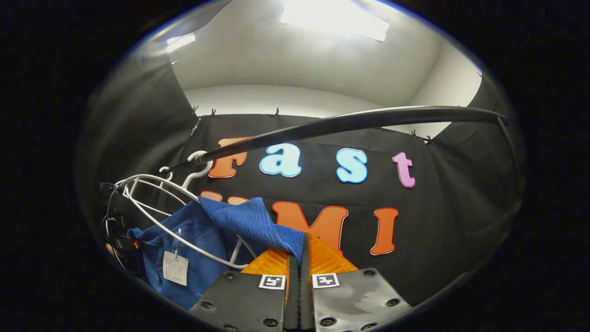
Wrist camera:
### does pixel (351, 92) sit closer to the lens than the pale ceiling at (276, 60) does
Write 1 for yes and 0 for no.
0

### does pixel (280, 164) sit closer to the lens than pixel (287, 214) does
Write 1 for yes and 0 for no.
0

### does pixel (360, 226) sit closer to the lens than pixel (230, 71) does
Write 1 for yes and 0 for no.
1

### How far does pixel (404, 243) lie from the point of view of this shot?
570 mm

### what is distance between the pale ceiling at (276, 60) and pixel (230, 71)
780 mm

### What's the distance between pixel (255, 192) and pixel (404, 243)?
898 mm

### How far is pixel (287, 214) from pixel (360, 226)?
366 mm

